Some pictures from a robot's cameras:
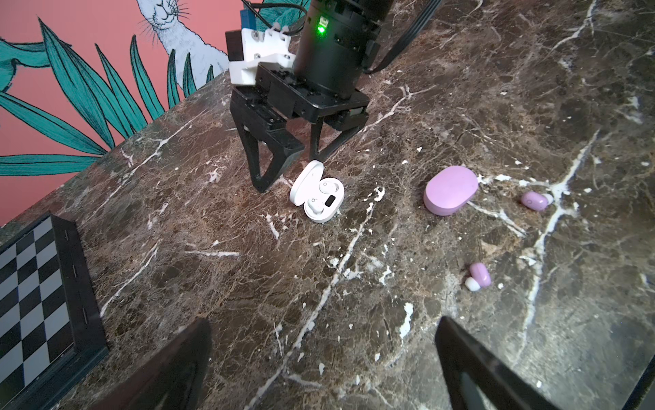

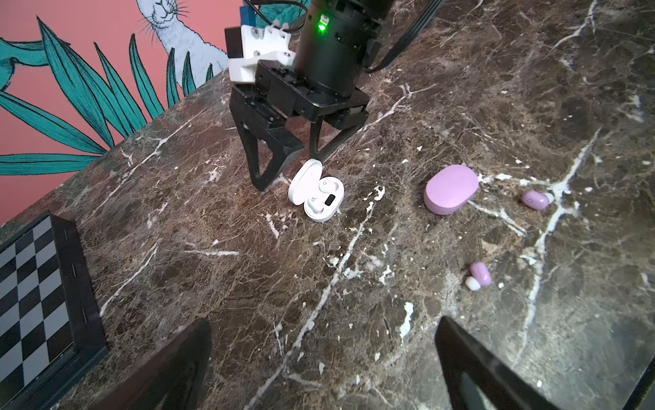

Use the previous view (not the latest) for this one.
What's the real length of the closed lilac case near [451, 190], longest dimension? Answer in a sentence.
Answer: The true length of the closed lilac case near [451, 190], not its pixel size, is 6.3 cm.
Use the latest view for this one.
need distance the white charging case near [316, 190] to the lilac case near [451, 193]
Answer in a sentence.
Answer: The lilac case near [451, 193] lies at a distance from the white charging case near [316, 190] of about 15.3 cm.
